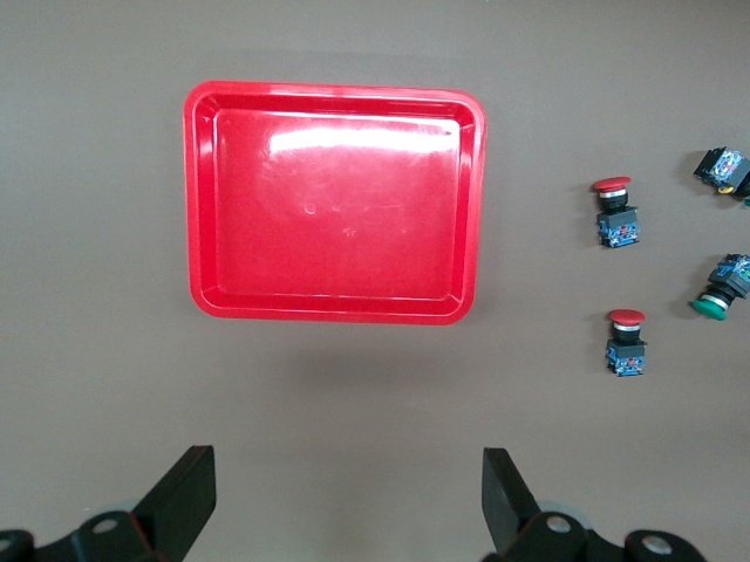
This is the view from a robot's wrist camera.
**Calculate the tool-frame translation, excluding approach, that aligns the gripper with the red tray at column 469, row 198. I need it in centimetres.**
It's 11.2 cm right and 13.0 cm up.

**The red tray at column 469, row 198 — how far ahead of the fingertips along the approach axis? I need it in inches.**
That'd be 14.2 in.

